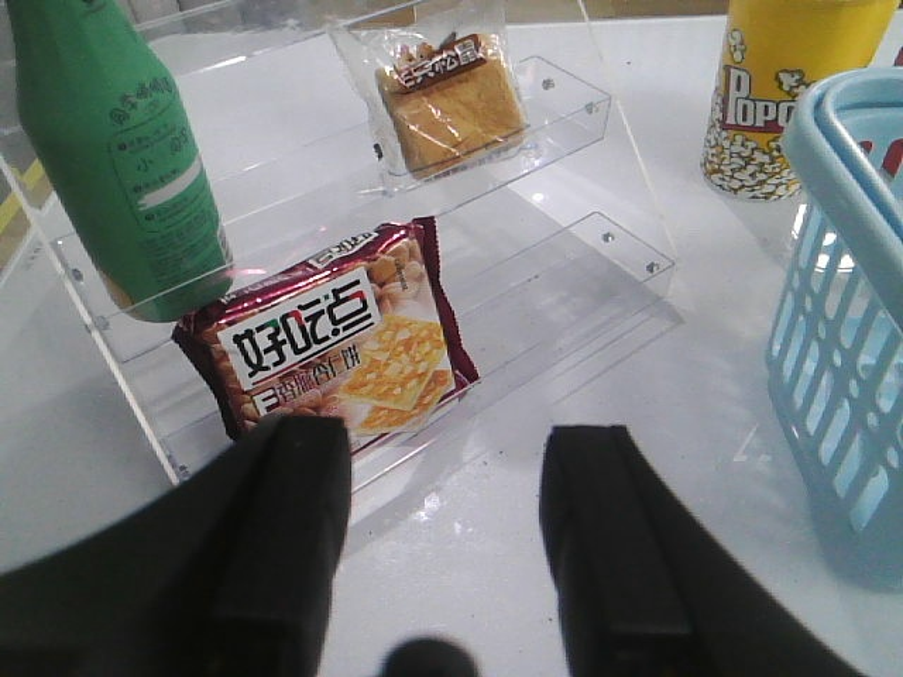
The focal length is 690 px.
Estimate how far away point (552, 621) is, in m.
0.351
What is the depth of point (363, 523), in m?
0.389
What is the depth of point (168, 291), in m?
0.339
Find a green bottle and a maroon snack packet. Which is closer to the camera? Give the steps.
Green bottle: pixel (105, 120), depth ~ 28.4 cm
Maroon snack packet: pixel (349, 334), depth ~ 36.2 cm
Depths: 28.4 < 36.2
Closer to the camera: green bottle
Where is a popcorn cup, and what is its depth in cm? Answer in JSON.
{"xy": [782, 43], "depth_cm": 48.5}
